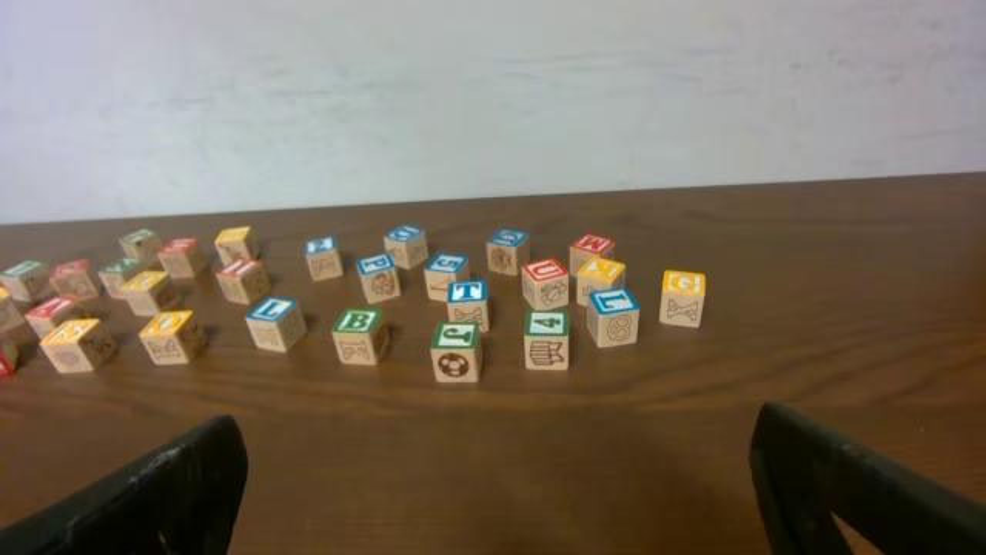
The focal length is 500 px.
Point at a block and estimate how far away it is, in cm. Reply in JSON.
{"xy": [456, 352], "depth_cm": 33.5}
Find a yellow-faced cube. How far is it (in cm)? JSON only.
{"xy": [77, 346], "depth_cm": 37.7}
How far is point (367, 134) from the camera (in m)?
0.593
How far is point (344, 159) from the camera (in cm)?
61.0
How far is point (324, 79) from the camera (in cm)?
56.3
